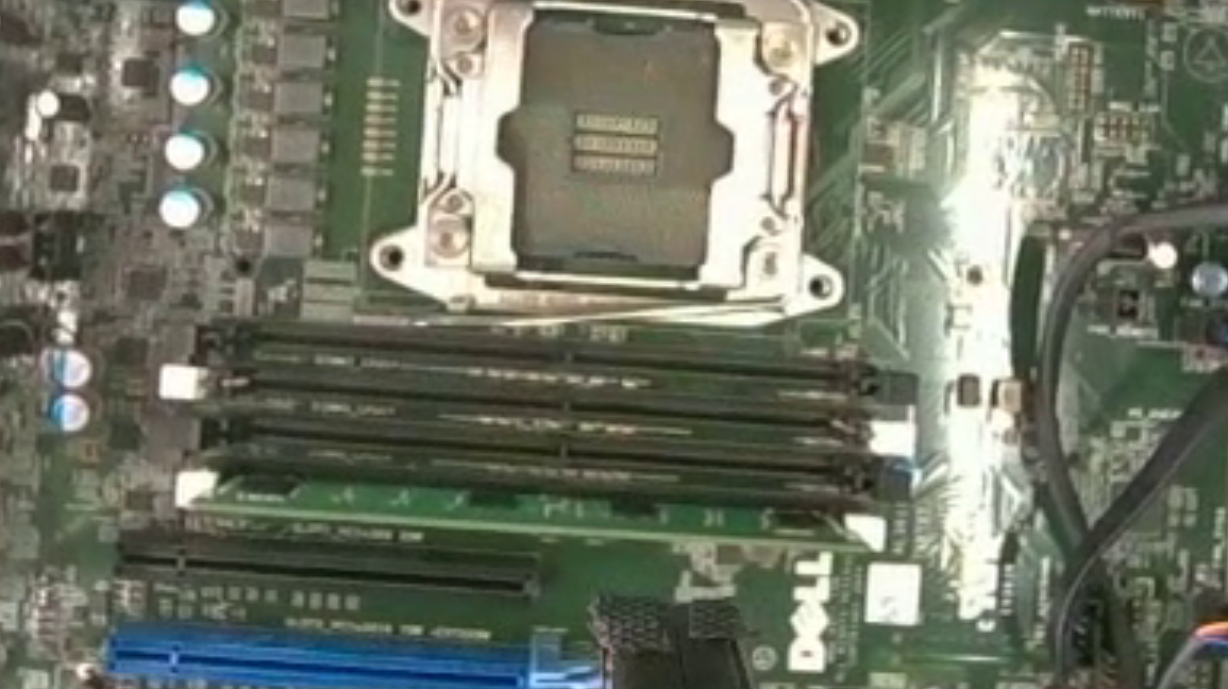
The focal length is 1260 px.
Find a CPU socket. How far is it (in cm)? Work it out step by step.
Location: (617, 132)
Edge pixels: (427, 132), (809, 156)
Size in pixels = √((809 − 427)² + (156 − 132)²) = 383 px
Actual size ≈ 8.3 cm
Distance = focal length × actual size ÷ size in pixels = 1260 × 8.3 ÷ 383 = 27.3 cm
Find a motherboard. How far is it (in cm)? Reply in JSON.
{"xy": [518, 154], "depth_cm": 27.3}
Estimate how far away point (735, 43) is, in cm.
27.3
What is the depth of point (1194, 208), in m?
0.247
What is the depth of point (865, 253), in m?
0.278
